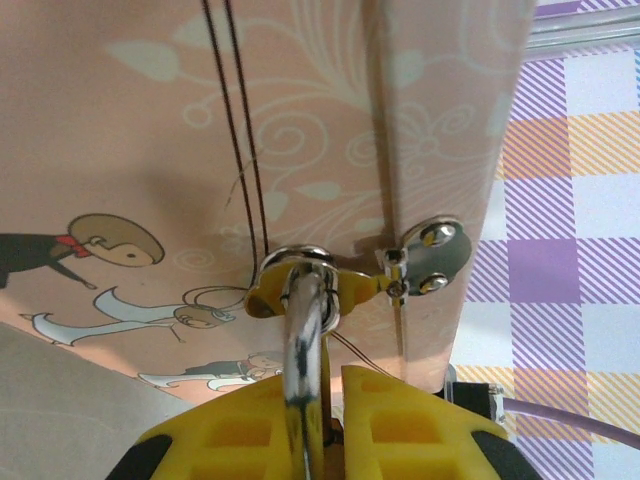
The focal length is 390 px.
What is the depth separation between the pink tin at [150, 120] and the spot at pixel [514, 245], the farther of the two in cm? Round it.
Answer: 51 cm
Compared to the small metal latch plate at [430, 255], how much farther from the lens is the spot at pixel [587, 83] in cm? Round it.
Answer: 49 cm
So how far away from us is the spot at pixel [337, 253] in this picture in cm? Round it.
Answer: 7 cm
